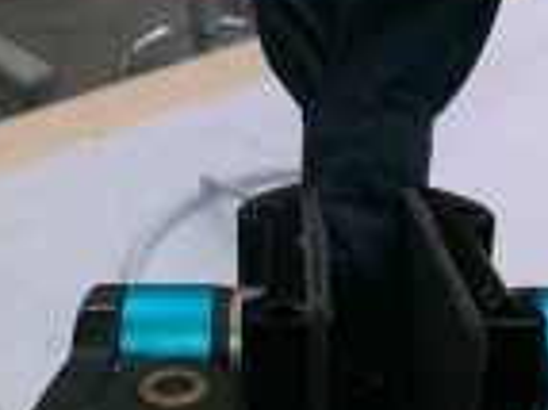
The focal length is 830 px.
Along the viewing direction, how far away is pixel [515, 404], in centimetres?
7.4 centimetres
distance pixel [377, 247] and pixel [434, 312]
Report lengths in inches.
0.5 inches
